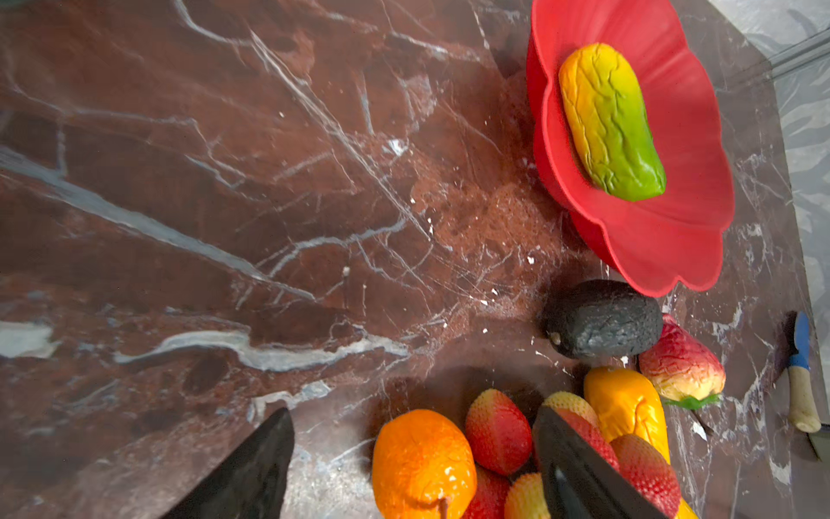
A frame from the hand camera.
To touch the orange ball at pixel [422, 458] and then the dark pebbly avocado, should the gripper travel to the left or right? right
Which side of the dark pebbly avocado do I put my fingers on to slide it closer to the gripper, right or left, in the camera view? right
